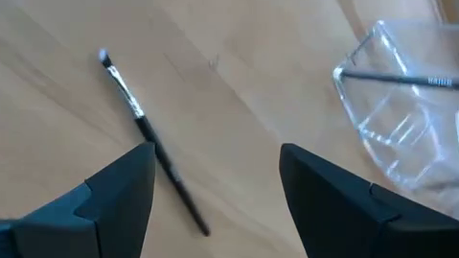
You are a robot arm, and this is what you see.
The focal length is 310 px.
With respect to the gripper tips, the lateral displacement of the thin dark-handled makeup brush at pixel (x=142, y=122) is 3.9 cm to the left.
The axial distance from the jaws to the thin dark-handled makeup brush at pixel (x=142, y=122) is 6.2 cm.
